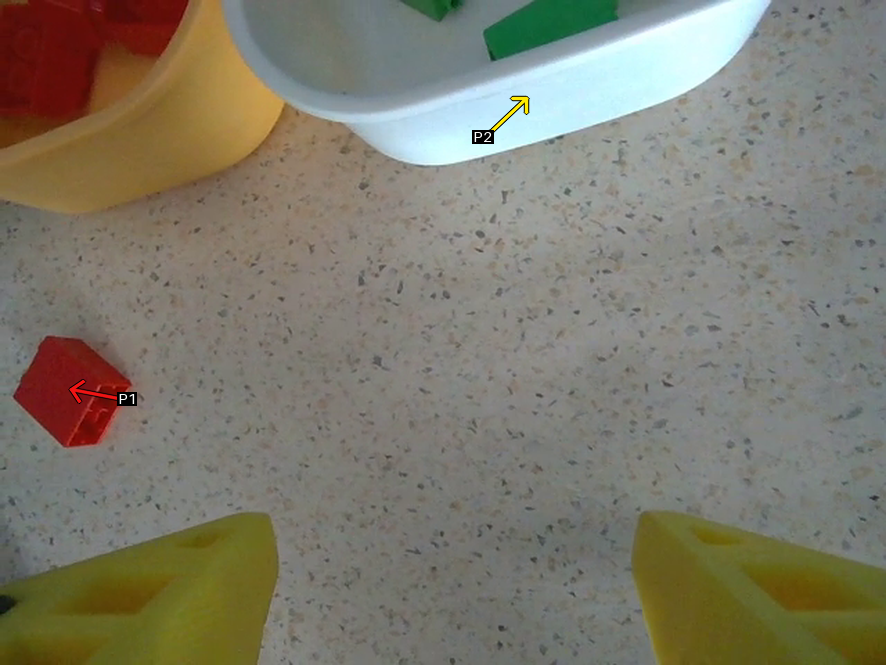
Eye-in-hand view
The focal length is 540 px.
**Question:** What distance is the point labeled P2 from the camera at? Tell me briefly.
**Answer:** I'd estimate 0.141 m.

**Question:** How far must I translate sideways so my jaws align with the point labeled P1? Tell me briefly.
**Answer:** Just about 0.155 m left.

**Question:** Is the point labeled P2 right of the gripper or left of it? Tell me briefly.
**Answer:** Right for the point labeled P2.

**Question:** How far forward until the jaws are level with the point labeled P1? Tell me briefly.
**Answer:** I'd say 0.119 m.

